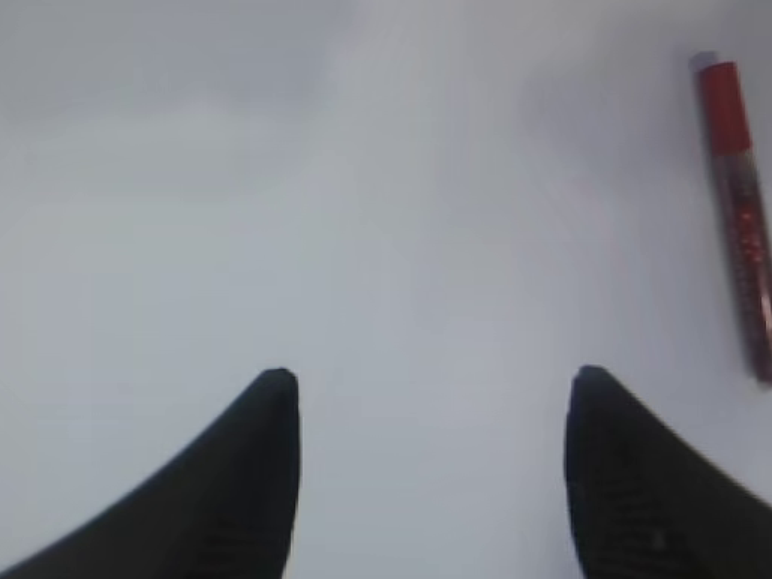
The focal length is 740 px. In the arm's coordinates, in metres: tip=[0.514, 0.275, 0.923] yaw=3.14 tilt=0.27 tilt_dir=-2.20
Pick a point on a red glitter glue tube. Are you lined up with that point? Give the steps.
Red glitter glue tube: at (718, 83)
Where the gripper would land: (363, 248)
Error right in the image ≈ 0.128 m
Error up in the image ≈ 0.060 m
Image right, in the arm's axes = (cos(yaw), sin(yaw)) = (cos(3.14), sin(3.14)) = (-1.000, 0.002)
Image up, in the arm's axes = (-sin(yaw), cos(yaw)) = (-0.002, -1.000)
Move = error right · image right + error up · image up = 0.128 · (-1.000, 0.002) + 0.060 · (-0.002, -1.000) = (-0.128, -0.060) m
Goal = tip + move = (0.514, 0.275) + (-0.128, -0.060) = (0.386, 0.215) m
Distance to move = √((-0.128)² + (-0.060)²) = 0.141 m
Lined up (within 0.02 m)? 0.141 ≥ 0.02, so no
